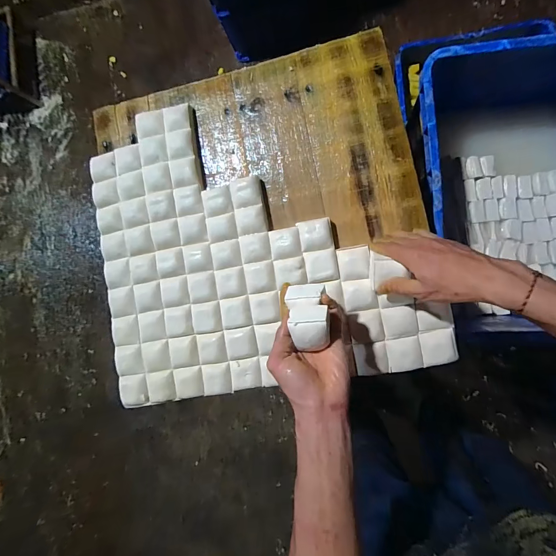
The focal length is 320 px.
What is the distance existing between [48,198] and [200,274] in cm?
152.8

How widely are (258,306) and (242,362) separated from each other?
0.290 ft

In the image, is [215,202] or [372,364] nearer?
[372,364]

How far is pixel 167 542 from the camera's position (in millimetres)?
1505

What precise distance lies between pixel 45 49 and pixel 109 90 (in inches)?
17.20

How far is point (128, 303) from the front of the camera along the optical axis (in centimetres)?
54.3

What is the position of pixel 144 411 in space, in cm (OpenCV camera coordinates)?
(-56.7, 56.4, 149.2)

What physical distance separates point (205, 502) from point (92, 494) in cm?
54.3

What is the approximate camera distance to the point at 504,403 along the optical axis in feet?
3.755

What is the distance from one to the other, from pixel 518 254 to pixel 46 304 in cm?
188.4

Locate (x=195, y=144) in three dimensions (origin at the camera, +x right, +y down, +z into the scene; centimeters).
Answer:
(-13.3, -22.3, 52.0)

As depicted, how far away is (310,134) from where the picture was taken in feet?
1.596

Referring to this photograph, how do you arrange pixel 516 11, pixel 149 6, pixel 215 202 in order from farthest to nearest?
pixel 149 6 → pixel 516 11 → pixel 215 202

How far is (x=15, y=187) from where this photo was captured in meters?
1.659

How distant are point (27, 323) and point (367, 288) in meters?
1.784

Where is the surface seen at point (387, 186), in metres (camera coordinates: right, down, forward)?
(0.167, -0.141, 0.464)

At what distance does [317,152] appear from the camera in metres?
0.484

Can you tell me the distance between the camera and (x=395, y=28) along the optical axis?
47.28 inches

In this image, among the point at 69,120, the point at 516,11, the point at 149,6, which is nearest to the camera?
the point at 516,11

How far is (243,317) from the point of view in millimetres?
498

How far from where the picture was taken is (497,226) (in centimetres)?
62.3

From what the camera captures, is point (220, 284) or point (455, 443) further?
point (455, 443)
